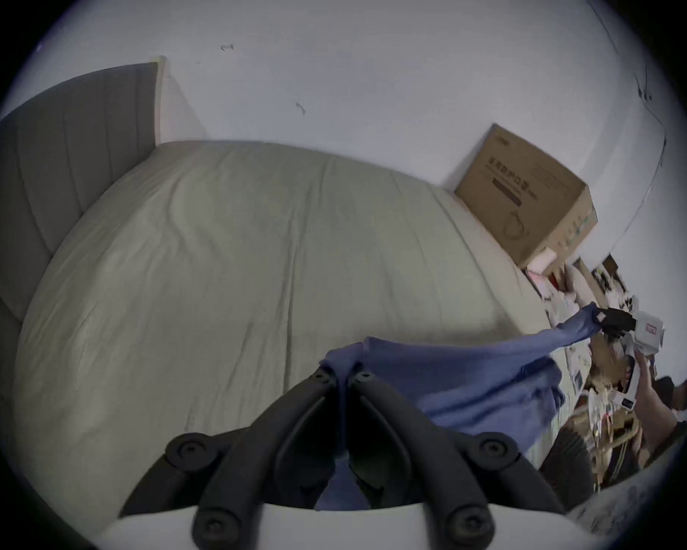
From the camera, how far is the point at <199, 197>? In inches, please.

The camera sees the point at <199, 197> at a depth of 15.1 in.

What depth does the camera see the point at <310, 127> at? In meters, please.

The distance from the camera to the point at <310, 127> is 0.723 m.

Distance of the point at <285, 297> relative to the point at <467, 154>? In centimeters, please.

Measured in 3D, the distance from the point at <467, 154> to the point at <285, 297> is 119.5 cm.

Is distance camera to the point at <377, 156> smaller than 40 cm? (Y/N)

N.

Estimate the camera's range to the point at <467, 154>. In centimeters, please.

The z-distance from the camera to the point at <467, 154> is 91.5 cm.

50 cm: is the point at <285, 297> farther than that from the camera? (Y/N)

N.

